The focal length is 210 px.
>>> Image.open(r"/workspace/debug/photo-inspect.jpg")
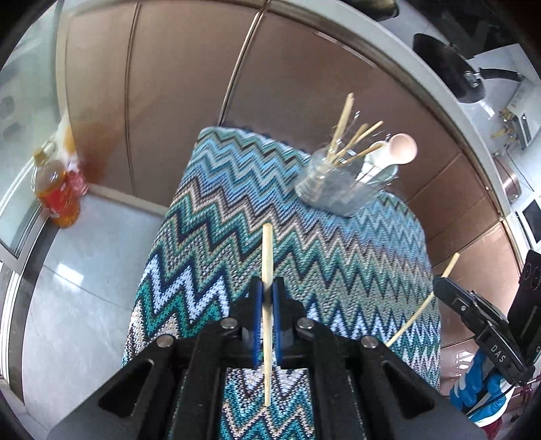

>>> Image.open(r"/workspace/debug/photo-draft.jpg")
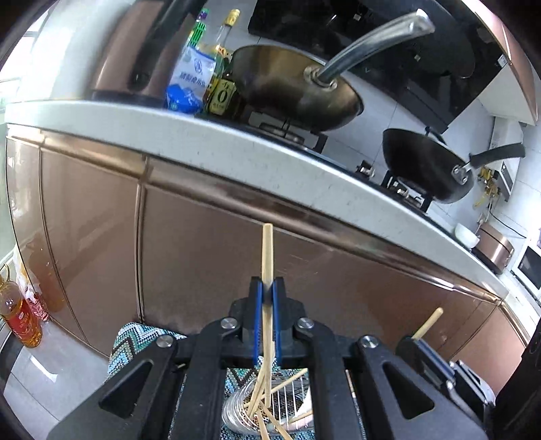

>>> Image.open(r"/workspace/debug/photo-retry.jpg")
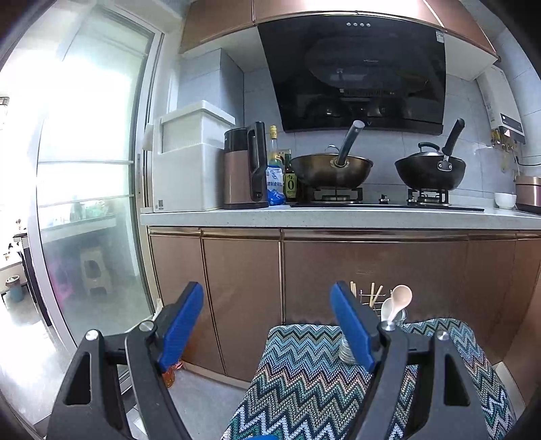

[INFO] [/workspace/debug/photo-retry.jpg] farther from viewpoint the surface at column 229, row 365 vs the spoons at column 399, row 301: the surface at column 229, row 365
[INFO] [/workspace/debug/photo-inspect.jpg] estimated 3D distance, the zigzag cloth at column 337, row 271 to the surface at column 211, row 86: 416 millimeters
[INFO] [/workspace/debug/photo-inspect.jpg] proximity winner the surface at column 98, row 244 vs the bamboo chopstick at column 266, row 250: the bamboo chopstick at column 266, row 250
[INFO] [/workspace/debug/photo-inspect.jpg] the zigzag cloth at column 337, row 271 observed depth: 306 millimeters
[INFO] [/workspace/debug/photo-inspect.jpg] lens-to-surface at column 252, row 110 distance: 381 millimeters
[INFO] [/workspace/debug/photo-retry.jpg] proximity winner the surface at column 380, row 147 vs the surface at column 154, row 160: the surface at column 154, row 160
